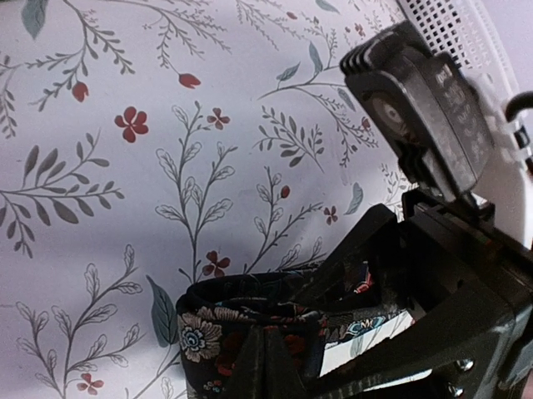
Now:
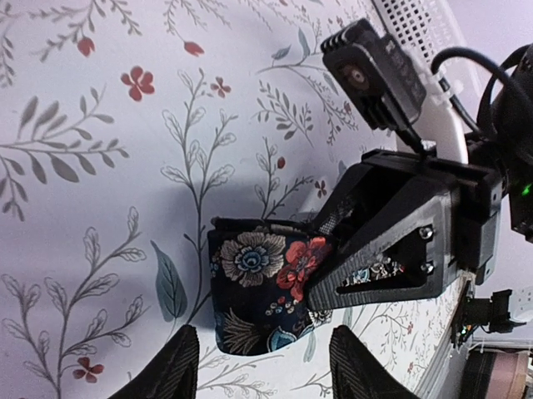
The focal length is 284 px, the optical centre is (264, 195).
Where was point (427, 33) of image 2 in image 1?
[456, 34]
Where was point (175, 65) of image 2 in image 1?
[169, 100]
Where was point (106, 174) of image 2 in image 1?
[103, 215]
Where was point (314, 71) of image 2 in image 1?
[327, 88]
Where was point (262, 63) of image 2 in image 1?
[266, 87]
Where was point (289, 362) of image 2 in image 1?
hidden
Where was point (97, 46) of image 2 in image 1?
[90, 91]
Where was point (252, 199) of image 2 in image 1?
[252, 232]
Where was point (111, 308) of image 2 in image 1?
[110, 334]
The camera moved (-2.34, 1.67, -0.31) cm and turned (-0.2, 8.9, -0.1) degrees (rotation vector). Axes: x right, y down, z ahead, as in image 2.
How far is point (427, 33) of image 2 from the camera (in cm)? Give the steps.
Same point in image 1: (456, 34)
Lens distortion: too large to triangulate
Estimated depth ≈ 29.8 cm
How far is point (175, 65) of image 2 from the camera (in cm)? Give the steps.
Same point in image 1: (169, 100)
Lens distortion: too large to triangulate
Estimated depth ≈ 12.7 cm
